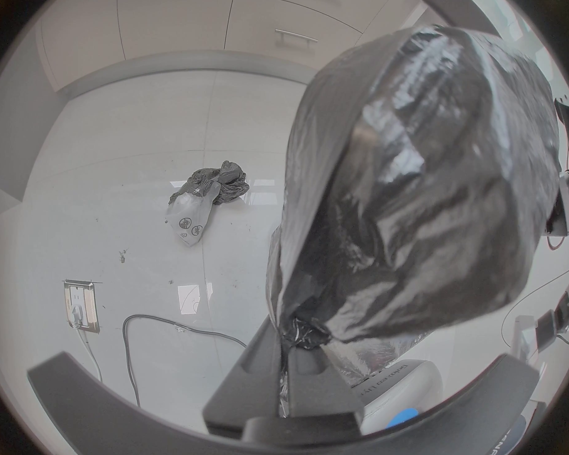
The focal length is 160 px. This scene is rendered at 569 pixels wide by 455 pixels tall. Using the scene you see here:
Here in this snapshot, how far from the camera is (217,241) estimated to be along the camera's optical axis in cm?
33.1

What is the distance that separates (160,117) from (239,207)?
0.392 meters

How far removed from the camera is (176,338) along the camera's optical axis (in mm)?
252

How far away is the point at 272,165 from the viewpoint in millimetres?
424

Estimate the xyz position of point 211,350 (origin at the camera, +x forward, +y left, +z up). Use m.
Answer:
(0.269, 0.157, -0.265)

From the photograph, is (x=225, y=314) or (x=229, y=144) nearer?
(x=225, y=314)

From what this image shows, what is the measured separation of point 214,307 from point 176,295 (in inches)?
3.33

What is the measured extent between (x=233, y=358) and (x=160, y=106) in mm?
737

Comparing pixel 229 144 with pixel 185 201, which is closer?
pixel 185 201

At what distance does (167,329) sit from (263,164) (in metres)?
0.461

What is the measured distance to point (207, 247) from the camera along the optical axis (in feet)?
1.053

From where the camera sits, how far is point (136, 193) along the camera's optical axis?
0.288 m

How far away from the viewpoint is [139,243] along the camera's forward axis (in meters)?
0.271

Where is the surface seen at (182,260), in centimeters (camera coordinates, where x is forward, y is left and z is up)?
(29.7, 21.4, -6.9)

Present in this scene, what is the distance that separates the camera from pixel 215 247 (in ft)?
1.072

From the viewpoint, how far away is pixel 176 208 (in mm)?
246

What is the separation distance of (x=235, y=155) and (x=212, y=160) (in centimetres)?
6.3

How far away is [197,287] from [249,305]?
0.384 ft

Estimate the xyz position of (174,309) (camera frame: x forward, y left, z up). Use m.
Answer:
(0.267, 0.227, -0.169)

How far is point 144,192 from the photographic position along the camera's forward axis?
0.296 meters

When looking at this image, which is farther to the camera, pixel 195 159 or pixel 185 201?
pixel 195 159
